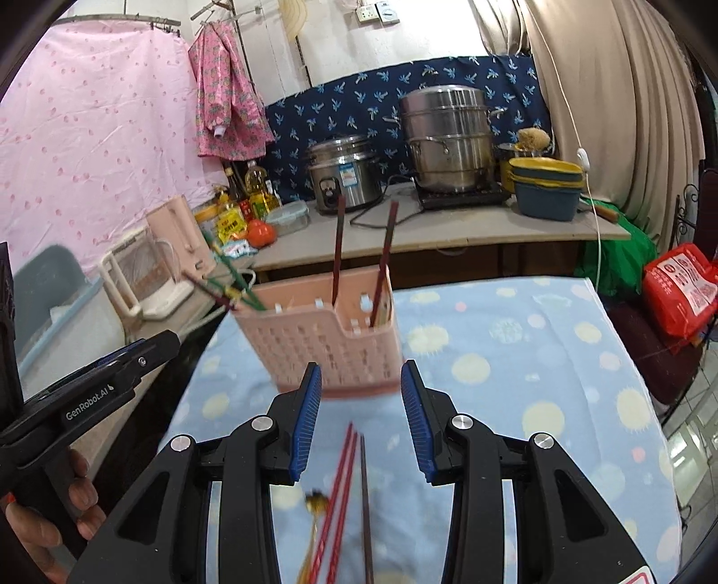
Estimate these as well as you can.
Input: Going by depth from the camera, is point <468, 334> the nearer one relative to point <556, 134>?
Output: Yes
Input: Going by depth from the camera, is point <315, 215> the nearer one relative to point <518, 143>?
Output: No
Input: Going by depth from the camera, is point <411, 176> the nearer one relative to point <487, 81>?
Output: No
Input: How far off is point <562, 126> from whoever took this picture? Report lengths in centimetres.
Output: 64.8
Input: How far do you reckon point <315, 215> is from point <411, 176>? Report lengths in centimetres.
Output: 47.3
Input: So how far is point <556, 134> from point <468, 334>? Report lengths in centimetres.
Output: 92.3
